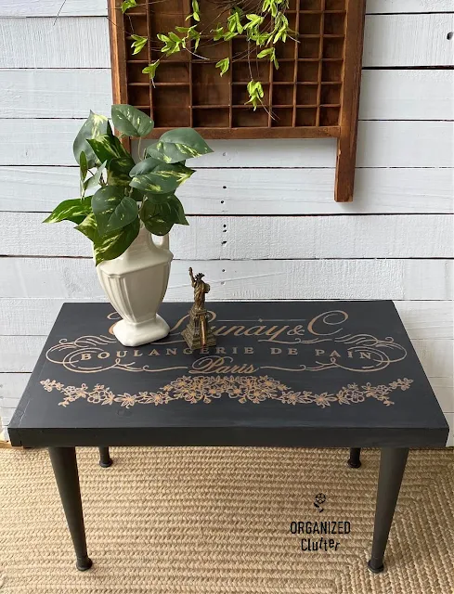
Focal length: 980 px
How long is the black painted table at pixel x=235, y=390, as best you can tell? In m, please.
0.80 m.

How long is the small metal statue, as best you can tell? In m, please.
0.15 m.

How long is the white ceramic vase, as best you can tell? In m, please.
0.24 m.

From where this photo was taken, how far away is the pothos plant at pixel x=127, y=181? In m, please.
1.86 m.

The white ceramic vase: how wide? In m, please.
0.13 m.

